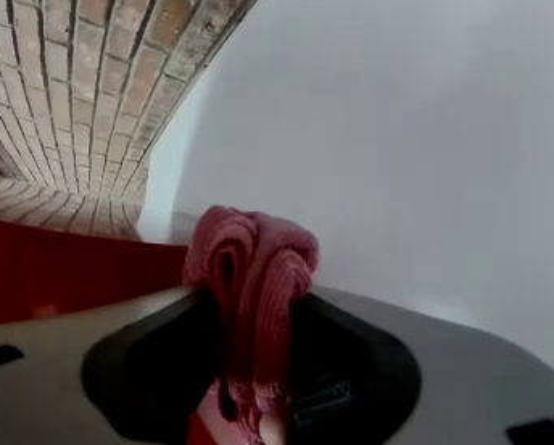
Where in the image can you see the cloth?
(252, 268)

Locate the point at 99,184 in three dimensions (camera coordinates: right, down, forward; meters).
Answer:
(-0.864, -0.144, 1.003)

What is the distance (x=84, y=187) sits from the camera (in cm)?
104.2

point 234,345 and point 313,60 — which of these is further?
point 313,60

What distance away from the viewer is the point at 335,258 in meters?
0.16

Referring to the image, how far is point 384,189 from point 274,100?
0.453 feet

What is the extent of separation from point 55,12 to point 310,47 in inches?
15.95

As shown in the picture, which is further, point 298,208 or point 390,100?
point 298,208

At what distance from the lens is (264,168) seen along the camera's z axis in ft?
0.71

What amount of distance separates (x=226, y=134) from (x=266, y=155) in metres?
0.10

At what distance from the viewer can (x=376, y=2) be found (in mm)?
121

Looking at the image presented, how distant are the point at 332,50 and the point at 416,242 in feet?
0.49

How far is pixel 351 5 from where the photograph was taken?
13.7 cm

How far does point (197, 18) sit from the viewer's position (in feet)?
0.87

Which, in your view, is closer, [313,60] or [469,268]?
[469,268]

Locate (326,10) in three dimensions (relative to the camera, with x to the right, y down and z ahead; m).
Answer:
(0.047, -0.178, 0.156)

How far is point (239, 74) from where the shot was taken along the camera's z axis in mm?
266

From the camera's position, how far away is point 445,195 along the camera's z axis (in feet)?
0.35
